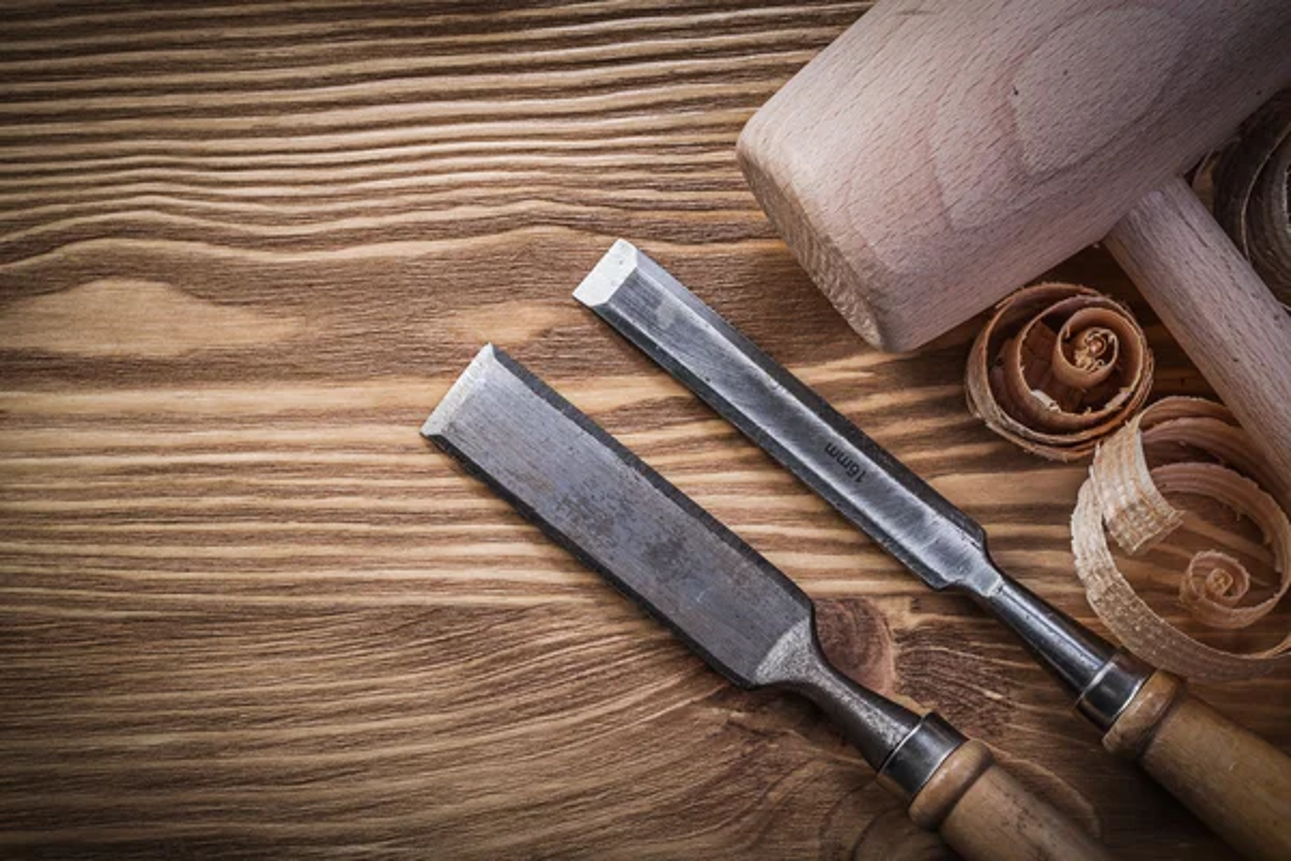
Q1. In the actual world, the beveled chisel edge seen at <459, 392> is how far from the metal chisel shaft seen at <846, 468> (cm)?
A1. 8.6 centimeters

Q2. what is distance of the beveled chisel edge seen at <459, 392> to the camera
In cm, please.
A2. 37.3 centimeters

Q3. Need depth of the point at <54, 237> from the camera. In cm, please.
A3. 38.8 centimeters

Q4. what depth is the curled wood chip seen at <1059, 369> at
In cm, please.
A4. 37.0 centimeters

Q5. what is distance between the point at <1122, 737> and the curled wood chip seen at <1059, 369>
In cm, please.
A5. 7.9 centimeters

